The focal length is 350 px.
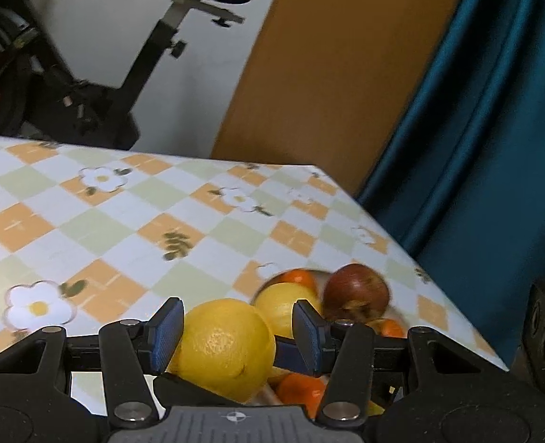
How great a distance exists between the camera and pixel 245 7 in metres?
1.04

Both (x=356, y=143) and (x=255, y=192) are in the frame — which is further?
(x=356, y=143)

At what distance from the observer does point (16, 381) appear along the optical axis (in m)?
0.06

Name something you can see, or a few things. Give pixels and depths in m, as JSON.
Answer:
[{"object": "black exercise bike", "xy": [94, 109], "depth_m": 0.943}, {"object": "yellow lemon", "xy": [220, 348], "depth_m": 0.132}, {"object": "blue curtain", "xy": [529, 92], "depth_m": 0.413}]

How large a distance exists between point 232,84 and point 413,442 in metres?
1.26

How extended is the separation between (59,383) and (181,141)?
4.225 feet

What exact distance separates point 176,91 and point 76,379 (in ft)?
3.79

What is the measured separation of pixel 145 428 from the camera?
0.05 m

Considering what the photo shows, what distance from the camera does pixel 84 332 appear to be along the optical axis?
0.730 ft

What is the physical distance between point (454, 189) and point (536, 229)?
204 mm

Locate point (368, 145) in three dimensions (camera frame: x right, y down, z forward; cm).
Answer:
(19.4, -15.1, 68.7)

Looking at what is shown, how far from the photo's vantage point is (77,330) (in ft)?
0.72

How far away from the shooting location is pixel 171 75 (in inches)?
44.95

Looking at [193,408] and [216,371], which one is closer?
[193,408]

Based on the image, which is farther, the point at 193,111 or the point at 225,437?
the point at 193,111

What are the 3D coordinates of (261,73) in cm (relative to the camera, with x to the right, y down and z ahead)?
(-1.6, -26.8, 60.8)

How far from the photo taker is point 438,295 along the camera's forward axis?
49.4 centimetres

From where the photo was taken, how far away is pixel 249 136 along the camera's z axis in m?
0.67
